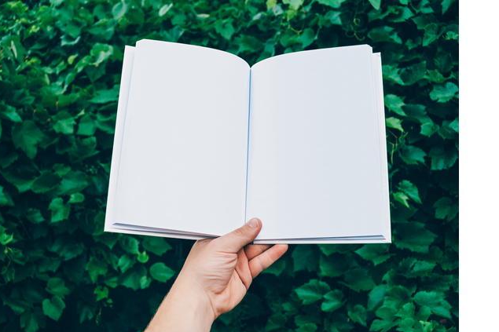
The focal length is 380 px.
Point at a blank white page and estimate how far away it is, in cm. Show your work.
Position in the image: (184, 140)
Edges: (179, 228), (188, 45)
Size in pixels = sqrt((188 - 179)^2 + (228 - 45)^2) = 183 px
Real size: about 20.3 cm
Distance from the camera = focal length * real size / size in pixels = 380 * 20.3 / 183 = 42.2 cm
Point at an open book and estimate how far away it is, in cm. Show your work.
Position in the image: (251, 146)
Edges: (114, 139), (385, 151)
Size in pixels = sqrt((385 - 114)^2 + (151 - 139)^2) = 271 px
Real size: about 29.8 cm
Distance from the camera = focal length * real size / size in pixels = 380 * 29.8 / 271 = 41.8 cm
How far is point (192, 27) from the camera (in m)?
0.574
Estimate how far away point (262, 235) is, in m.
0.420
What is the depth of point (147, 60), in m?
0.433
